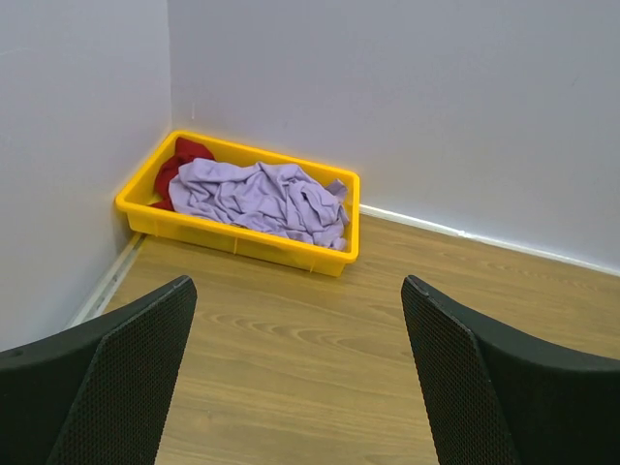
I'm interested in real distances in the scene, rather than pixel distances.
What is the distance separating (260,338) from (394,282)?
0.836 ft

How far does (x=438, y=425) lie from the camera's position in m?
0.110

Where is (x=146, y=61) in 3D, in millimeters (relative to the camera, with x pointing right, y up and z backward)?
(-251, 266, -569)

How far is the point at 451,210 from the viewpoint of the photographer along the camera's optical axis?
784 millimetres

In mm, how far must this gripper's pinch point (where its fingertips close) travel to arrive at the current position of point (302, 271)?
468

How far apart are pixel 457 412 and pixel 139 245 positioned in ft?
1.916

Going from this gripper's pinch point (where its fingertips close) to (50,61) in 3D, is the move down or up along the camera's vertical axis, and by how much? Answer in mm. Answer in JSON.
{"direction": "up", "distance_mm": 194}

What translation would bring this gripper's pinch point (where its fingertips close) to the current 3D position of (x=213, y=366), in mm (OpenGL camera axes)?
(-116, -141, -318)

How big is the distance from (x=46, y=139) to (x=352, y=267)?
455mm

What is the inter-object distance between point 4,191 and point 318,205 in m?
0.423

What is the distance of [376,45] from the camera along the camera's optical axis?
595 mm

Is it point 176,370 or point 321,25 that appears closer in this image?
point 176,370

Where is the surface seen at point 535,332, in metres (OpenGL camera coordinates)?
(0.372, -0.160, -0.627)

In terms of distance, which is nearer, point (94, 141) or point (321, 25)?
point (94, 141)

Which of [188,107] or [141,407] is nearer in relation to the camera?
[141,407]

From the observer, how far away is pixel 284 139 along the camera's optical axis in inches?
28.69

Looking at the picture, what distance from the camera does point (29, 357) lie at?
0.072 meters

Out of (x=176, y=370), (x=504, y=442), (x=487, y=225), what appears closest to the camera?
(x=504, y=442)

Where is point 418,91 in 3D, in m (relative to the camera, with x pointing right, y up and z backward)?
(0.179, 0.245, -0.635)

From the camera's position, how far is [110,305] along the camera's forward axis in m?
0.499

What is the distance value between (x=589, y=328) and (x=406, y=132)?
1.562 ft

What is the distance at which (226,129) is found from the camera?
73.0 cm

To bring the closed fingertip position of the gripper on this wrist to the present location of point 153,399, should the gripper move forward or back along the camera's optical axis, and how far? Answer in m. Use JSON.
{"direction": "back", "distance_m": 0.038}

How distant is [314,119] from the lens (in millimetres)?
693

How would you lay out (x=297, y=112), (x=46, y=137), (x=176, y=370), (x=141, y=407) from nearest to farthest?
1. (x=141, y=407)
2. (x=176, y=370)
3. (x=46, y=137)
4. (x=297, y=112)

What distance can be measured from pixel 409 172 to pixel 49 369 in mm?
726

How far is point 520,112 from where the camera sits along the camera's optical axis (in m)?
0.635
